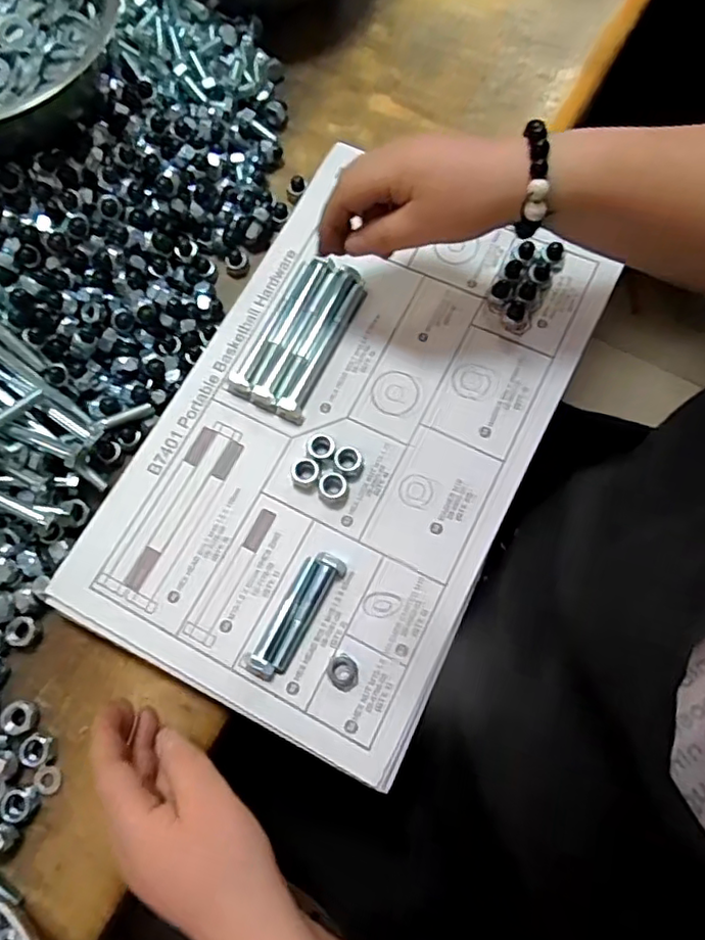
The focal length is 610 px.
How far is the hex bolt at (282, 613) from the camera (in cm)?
35.5
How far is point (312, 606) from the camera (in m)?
0.349
